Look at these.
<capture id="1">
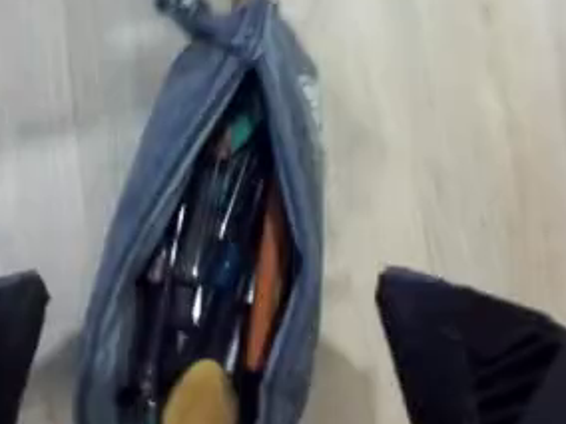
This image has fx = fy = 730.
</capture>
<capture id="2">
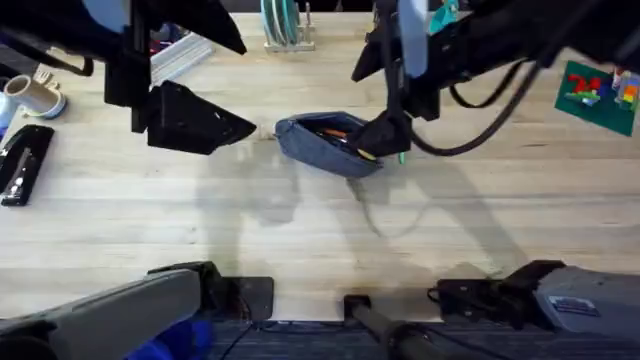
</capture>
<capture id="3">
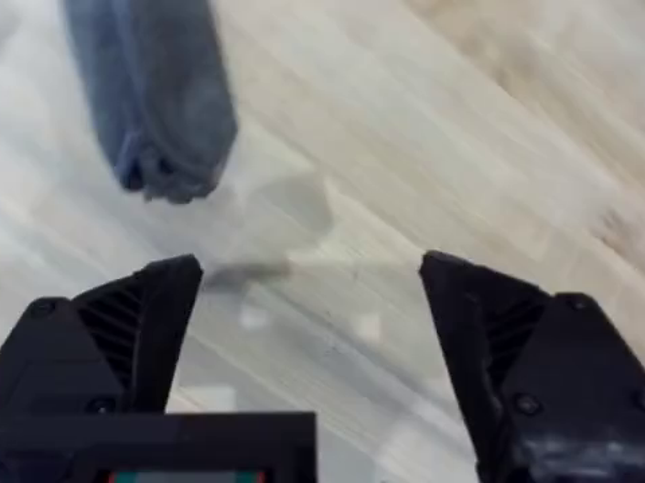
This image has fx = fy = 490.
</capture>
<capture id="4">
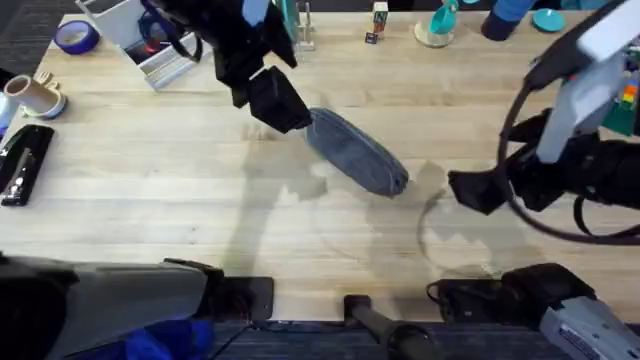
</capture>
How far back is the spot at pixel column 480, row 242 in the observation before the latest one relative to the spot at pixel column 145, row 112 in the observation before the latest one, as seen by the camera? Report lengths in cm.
10.6

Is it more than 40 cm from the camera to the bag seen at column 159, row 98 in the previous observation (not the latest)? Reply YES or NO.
NO

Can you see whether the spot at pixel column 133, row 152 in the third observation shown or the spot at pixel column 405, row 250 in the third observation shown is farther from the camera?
spot at pixel column 405, row 250 in the third observation shown

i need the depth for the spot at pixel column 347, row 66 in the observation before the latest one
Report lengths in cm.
35.5

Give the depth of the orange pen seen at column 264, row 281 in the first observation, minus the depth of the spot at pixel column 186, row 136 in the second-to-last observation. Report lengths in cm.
6.0

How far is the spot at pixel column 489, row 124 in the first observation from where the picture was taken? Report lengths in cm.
42.6

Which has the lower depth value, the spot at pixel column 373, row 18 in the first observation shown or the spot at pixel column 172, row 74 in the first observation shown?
spot at pixel column 172, row 74 in the first observation shown

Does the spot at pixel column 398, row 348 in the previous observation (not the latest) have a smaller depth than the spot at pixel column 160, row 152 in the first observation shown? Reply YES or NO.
NO

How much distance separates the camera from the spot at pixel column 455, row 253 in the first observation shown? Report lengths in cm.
41.1

